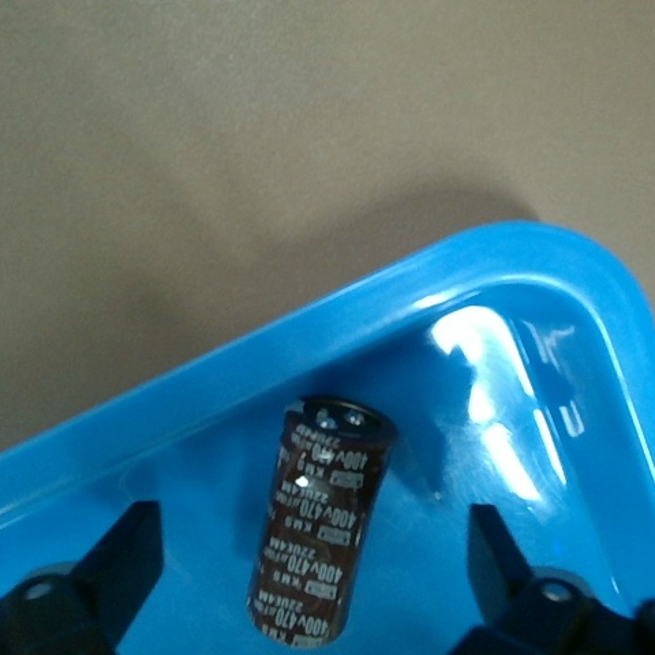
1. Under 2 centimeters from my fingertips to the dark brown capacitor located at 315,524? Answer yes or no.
no
